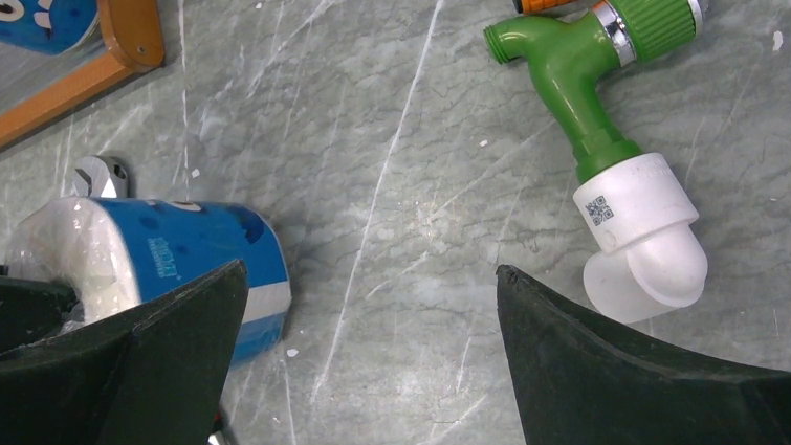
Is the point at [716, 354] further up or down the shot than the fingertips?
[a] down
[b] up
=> [a]
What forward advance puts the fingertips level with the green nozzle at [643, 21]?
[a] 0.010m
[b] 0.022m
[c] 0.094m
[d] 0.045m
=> [c]
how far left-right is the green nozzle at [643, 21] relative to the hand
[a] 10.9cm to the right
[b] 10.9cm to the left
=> [a]
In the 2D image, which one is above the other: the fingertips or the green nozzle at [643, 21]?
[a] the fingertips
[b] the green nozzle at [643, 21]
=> [b]
